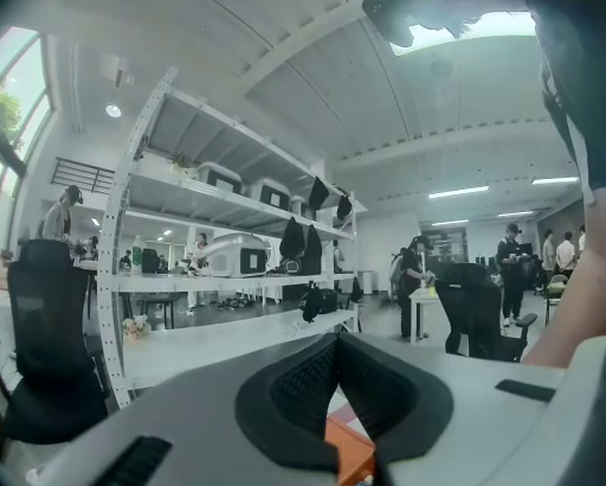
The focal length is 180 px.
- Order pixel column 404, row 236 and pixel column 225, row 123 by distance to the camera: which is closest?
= pixel column 225, row 123
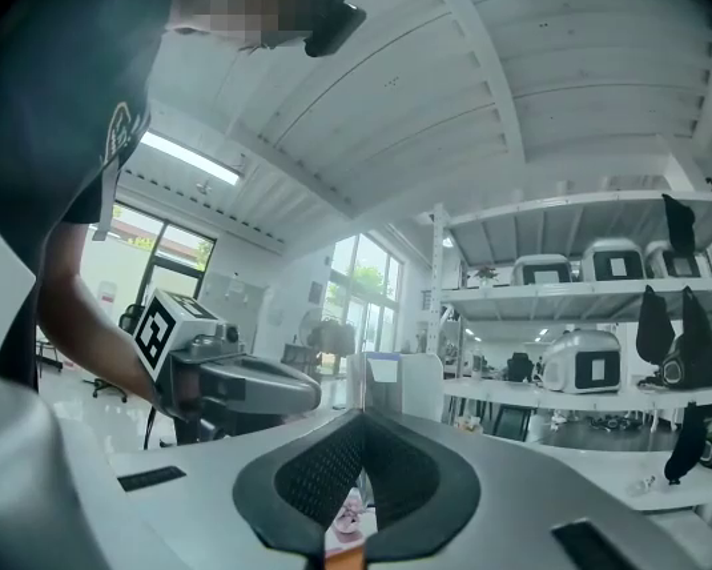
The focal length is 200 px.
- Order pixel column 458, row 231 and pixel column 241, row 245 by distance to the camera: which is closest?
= pixel column 458, row 231
